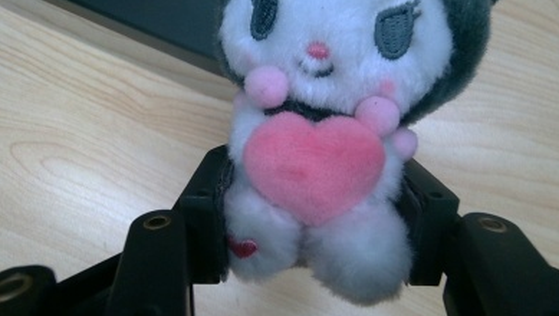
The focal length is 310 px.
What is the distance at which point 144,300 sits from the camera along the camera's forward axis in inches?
1.93

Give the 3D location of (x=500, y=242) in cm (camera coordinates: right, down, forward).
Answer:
(4.5, 1.7, 6.3)

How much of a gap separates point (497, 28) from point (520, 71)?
0.032 meters

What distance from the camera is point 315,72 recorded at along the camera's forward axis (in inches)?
2.65

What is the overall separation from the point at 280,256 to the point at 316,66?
0.043 m

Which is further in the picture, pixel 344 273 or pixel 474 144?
pixel 474 144

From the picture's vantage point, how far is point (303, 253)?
7.3cm

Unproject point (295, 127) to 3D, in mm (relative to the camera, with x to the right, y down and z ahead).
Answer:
(3, -7, 67)

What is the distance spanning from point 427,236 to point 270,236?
0.038 meters

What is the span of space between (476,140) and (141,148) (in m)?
0.213

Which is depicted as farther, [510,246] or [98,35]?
[98,35]

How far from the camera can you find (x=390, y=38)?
6.4 cm

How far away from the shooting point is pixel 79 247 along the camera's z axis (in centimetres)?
18.9

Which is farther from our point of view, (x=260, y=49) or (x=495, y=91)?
(x=495, y=91)

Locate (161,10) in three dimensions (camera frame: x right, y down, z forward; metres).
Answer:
(-0.075, -0.094, 0.198)

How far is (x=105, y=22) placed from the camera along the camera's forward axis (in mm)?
194

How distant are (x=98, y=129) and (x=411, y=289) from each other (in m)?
0.218

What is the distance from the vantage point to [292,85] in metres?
0.069

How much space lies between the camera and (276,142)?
66 millimetres

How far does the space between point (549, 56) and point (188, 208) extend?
0.824 ft

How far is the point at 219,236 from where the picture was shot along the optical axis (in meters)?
0.075
